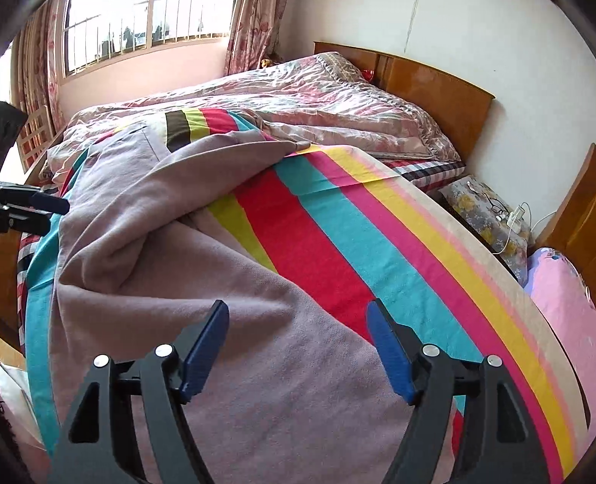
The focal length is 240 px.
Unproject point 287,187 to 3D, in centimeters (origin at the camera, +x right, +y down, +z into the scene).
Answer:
(-1.3, -6.9, 29.7)

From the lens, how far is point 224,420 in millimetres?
114

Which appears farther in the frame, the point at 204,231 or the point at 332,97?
the point at 332,97

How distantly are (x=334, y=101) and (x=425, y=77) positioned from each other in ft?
1.960

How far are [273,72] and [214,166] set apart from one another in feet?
4.884

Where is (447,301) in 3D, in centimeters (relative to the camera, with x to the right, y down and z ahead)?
(15.4, 6.1, 20.1)

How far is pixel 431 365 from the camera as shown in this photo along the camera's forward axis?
6.2 cm

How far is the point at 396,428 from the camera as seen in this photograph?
0.107m

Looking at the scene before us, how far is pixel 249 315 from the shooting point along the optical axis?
15.7cm

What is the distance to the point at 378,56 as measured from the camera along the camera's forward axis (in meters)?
1.151

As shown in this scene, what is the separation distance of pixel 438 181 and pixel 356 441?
41.08 inches

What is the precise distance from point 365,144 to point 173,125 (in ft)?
2.272

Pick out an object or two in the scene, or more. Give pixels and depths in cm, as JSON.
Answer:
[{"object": "nightstand", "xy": [483, 218], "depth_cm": 75.5}]

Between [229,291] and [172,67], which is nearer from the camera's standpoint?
[229,291]

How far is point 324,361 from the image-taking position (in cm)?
13.6

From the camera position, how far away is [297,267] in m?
0.214

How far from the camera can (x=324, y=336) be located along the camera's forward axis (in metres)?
0.148

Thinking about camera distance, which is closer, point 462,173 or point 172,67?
point 462,173
